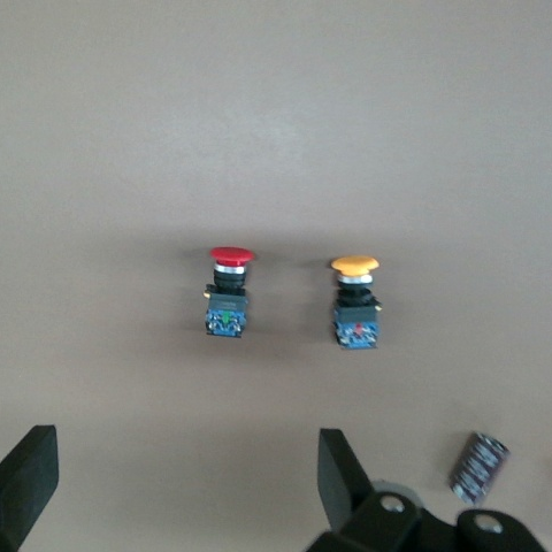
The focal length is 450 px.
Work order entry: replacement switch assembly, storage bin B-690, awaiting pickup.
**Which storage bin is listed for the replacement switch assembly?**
Bin B-690

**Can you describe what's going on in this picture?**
Two push-button switches, one with a red cap and one with a yellow cap, lie on a plain grey-beige surface. A dark cylinder with pale markings lies at the lower right, partly behind one of the black gripper fingers that reach in from the bottom corners.

**For alignment with the point at 477,466, how should the TCP move sideways and vertically in the tool frame in cm?**
Right 25.5 cm / down 14.7 cm

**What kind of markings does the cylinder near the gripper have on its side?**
It has pale, light-coloured markings on a dark background.

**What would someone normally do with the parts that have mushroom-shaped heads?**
They are normally pressed by hand to switch a machine or circuit, often to stop it.

**How deep is the point at 477,466 relative to the fingertips, in the gripper's pointing direction in cm?**
23.5 cm

